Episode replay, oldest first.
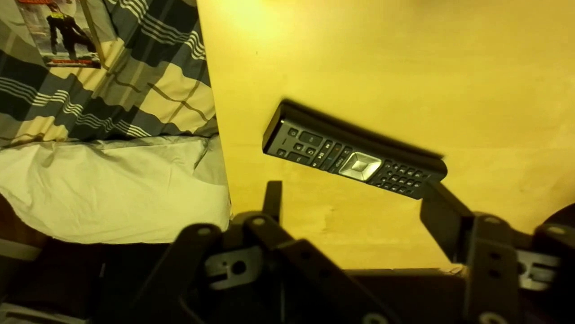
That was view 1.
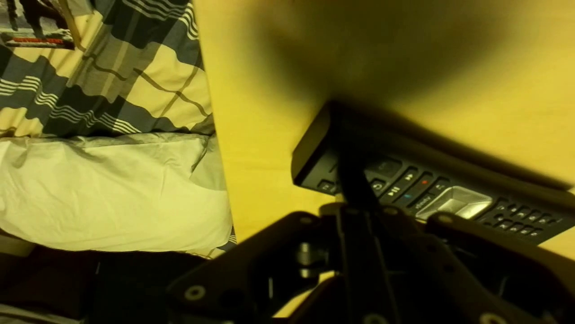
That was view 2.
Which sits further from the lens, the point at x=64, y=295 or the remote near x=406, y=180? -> The point at x=64, y=295.
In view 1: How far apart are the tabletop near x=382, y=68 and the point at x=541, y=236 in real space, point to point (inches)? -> Roughly 7.8 in.
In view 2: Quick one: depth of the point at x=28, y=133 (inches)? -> Roughly 28.9 in.
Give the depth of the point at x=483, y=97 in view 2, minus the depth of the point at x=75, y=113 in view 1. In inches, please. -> -24.8 in.
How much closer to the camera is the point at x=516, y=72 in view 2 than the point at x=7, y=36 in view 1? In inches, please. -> 18.8 in.
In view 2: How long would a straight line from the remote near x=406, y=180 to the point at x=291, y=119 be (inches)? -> Roughly 2.8 in.
